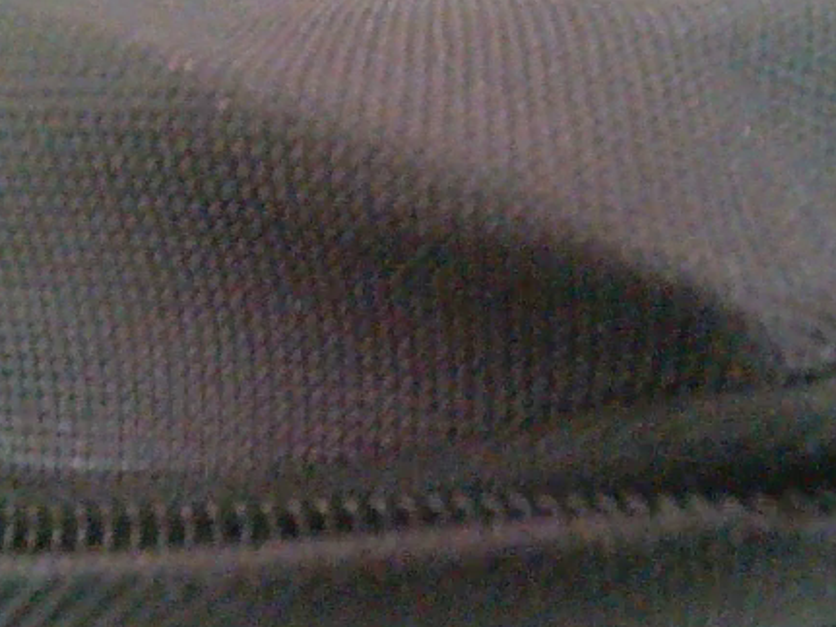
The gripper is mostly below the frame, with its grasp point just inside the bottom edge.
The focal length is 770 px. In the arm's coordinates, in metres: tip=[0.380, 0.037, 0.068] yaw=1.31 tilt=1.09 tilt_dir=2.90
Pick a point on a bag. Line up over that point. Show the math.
Bag: pixel (371, 327)
Going straight down, the gripper lands at: (386, 622)
Error right in the picture ≈ 0.002 m
Error up in the picture ≈ 0.006 m
Picture right, in the arm's axes = (cos(yaw), sin(yaw)) = (cos(1.31), sin(1.31)) = (0.258, 0.966)
Picture up, in the arm's axes = (-sin(yaw), cos(yaw)) = (-0.966, 0.258)
Move = error right · picture right + error up · picture up = 0.002 · (0.258, 0.966) + 0.006 · (-0.966, 0.258) = (-0.005, 0.003) m
New position = tip + move = (0.380, 0.037) + (-0.005, 0.003) = (0.375, 0.040) m
Distance to move = √((-0.005)² + 0.003²) = 0.006 m
Already lined up (within 0.02 m)? 0.006 < 0.02, so yes
